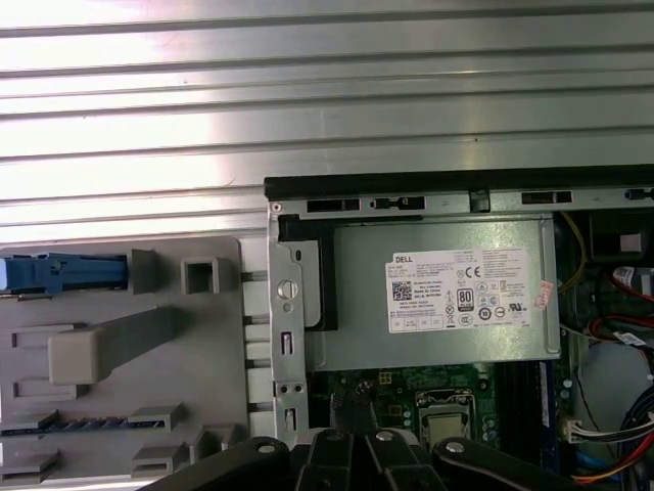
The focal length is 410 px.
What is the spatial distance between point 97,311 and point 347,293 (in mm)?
263

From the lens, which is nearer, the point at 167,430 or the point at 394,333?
the point at 394,333

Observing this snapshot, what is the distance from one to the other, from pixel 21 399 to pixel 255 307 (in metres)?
0.214

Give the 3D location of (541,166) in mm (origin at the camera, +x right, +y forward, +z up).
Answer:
(203, 381, 80)

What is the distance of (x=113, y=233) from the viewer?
0.370 metres

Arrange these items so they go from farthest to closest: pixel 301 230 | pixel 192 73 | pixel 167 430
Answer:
pixel 192 73 > pixel 167 430 > pixel 301 230

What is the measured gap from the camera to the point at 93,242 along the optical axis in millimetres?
368

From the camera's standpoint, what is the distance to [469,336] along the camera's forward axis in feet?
0.708

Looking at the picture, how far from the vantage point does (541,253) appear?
0.217 meters

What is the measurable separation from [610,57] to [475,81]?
0.438 feet

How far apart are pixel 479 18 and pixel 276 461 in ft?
1.392

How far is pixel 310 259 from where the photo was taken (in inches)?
7.99

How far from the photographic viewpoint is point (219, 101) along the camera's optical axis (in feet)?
1.231

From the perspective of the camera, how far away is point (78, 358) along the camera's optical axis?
22.3cm

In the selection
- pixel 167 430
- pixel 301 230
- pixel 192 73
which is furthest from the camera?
pixel 192 73

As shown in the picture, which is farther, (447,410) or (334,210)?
(447,410)

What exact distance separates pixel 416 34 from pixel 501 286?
0.279 meters

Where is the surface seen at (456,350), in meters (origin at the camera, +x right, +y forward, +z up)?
(0.069, 0.216, -0.054)

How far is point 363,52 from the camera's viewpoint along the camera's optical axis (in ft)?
1.246

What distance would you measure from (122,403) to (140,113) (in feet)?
0.870

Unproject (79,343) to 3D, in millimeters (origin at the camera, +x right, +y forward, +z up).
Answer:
(-138, 224, -52)

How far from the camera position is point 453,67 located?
1.252 ft

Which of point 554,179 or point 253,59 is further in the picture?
point 253,59
